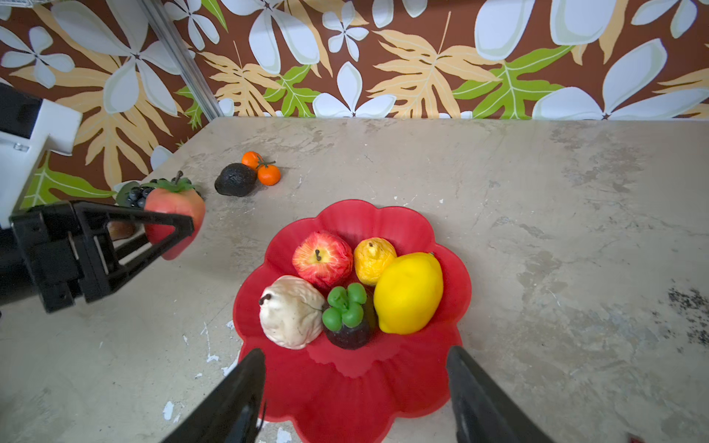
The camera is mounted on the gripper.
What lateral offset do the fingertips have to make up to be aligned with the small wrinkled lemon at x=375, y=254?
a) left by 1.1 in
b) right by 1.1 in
b

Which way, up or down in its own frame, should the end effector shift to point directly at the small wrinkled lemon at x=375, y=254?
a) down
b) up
a

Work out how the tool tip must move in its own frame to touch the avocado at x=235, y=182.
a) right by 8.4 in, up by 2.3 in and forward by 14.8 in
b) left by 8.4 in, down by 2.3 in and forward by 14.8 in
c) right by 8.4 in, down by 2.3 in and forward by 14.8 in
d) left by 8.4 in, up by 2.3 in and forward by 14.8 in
b

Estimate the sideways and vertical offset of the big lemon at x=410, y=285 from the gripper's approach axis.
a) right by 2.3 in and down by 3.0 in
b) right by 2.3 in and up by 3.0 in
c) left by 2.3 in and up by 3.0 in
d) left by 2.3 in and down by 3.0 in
a

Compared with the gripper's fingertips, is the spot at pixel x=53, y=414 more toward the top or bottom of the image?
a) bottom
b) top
a

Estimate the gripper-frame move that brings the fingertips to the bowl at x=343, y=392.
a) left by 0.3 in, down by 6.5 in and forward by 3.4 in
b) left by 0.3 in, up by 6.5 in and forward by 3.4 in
a

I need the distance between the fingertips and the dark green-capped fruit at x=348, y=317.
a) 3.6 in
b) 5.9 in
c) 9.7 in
b

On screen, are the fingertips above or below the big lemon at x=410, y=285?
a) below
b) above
a

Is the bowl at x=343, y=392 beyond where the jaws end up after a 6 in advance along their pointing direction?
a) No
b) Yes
a

